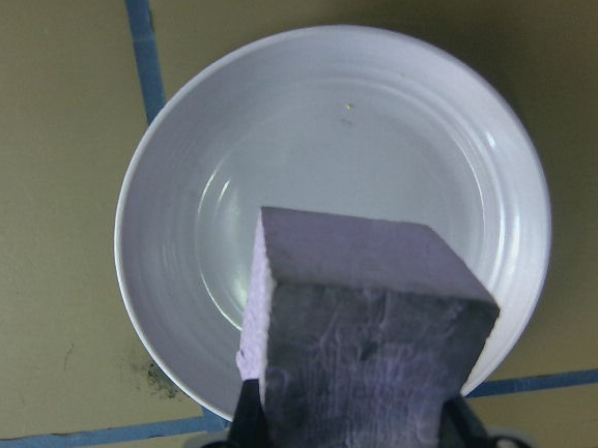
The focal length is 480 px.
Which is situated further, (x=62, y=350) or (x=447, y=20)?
(x=62, y=350)

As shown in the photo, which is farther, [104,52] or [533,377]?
[533,377]

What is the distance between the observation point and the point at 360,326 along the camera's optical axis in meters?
0.114

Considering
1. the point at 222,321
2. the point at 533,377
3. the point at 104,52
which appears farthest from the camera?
the point at 533,377

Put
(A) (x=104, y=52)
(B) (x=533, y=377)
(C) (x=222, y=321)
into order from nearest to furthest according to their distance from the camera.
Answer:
(A) (x=104, y=52), (C) (x=222, y=321), (B) (x=533, y=377)

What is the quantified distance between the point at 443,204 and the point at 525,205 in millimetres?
38

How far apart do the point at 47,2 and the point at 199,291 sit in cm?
14.8

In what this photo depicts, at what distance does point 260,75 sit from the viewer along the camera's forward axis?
20.7cm

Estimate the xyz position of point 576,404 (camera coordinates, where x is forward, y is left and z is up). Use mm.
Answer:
(279, -165, -107)

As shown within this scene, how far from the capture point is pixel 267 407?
0.123 m

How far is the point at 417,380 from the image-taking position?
0.401 feet

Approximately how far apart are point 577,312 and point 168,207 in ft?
0.744

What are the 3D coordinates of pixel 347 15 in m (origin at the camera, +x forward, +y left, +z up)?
(0.217, -0.022, 0.095)

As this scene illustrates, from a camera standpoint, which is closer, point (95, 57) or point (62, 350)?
point (95, 57)

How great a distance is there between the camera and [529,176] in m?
0.219

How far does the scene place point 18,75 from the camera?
0.220m

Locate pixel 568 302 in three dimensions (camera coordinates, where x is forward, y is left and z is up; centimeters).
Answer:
(26.0, -14.9, -4.4)

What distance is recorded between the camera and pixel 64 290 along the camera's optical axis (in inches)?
9.78

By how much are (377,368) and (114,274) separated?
17.1cm

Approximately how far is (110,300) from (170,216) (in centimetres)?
6.2

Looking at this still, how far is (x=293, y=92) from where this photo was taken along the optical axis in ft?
0.716

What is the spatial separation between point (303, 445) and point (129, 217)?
5.19 inches

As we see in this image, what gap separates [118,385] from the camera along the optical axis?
0.265m
